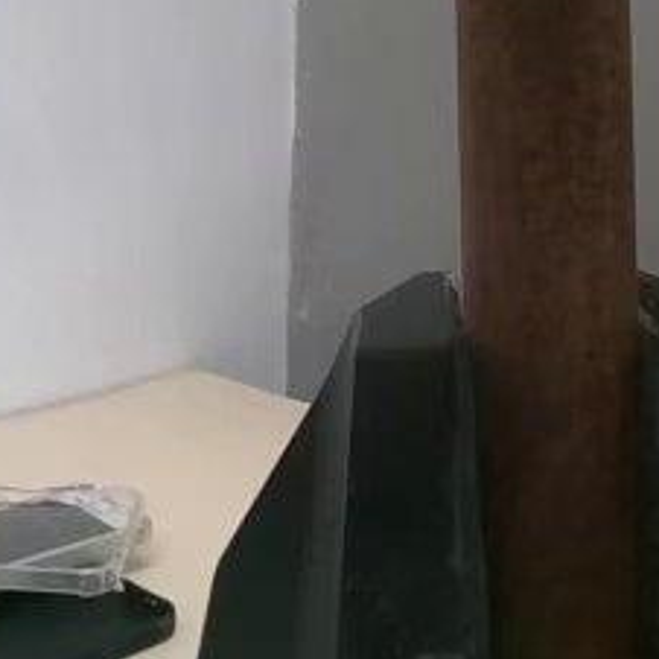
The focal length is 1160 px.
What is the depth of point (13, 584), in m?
0.449
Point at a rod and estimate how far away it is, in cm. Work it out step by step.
Location: (540, 21)
Opposite edges: (461, 260), (633, 257)
Size in the image = √((633 − 461)² + (260 − 257)²) = 172 px
Actual size ≈ 1.2 cm
Depth = focal length × actual size / size in the image = 1160 × 1.2 / 172 = 8.1 cm
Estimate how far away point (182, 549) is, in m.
0.528
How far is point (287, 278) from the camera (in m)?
0.923
